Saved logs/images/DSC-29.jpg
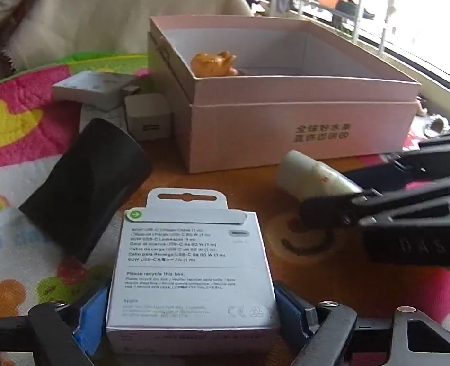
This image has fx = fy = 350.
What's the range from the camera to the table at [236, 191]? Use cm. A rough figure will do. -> It's 23 centimetres away.
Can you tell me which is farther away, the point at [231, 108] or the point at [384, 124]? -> It would be the point at [384, 124].
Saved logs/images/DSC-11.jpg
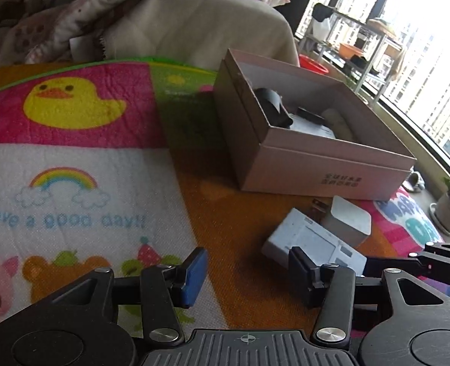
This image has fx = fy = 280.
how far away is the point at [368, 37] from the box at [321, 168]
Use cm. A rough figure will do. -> It comes to 253 centimetres.
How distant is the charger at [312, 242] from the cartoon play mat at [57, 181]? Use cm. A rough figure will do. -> Looks like 20 centimetres.
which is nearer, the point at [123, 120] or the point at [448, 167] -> The point at [123, 120], by the look of it.
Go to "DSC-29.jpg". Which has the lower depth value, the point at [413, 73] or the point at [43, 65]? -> The closer one is the point at [43, 65].
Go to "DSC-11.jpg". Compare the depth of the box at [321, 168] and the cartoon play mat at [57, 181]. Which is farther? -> The farther one is the box.
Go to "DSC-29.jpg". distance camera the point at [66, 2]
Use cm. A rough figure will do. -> Its depth is about 37 centimetres.
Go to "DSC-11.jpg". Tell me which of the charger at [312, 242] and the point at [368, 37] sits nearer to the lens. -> It looks like the charger at [312, 242] is nearer.
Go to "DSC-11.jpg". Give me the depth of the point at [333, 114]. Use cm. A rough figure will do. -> Its depth is about 38 centimetres.
